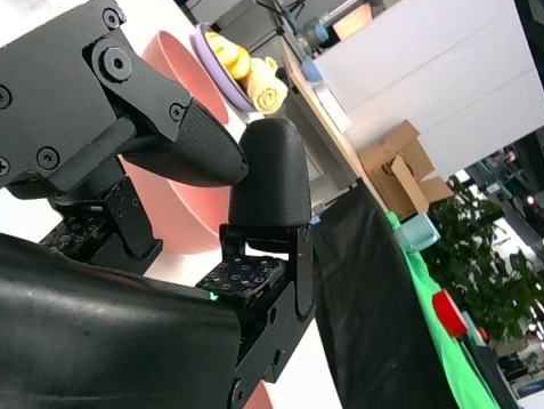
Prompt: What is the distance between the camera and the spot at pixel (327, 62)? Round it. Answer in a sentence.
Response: It's roughly 7 feet from the lens.

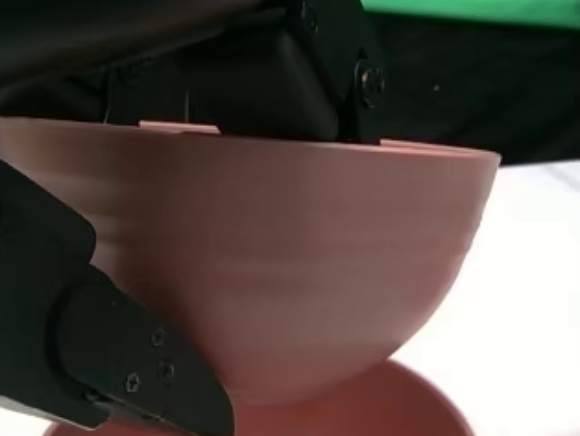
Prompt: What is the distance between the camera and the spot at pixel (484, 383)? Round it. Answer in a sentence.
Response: It's roughly 1 foot from the lens.

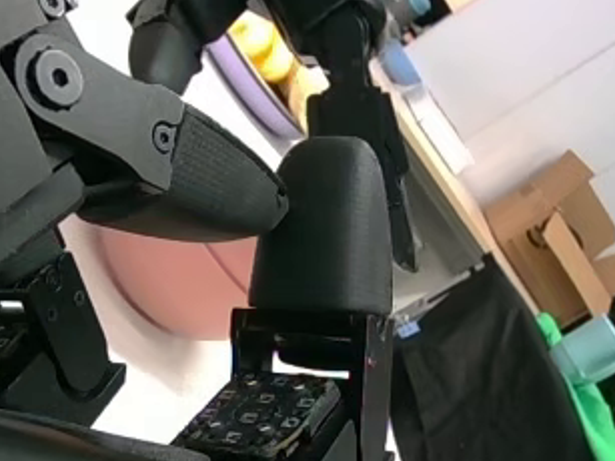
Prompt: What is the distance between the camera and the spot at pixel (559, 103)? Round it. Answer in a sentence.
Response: It's roughly 7 feet from the lens.

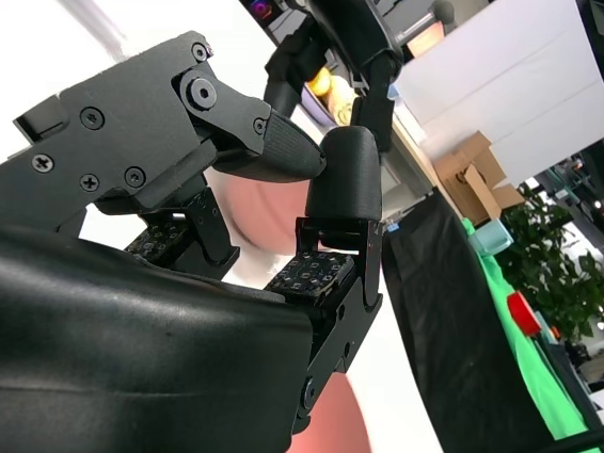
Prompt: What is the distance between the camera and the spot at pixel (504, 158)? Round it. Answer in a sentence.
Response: It's roughly 8 feet from the lens.

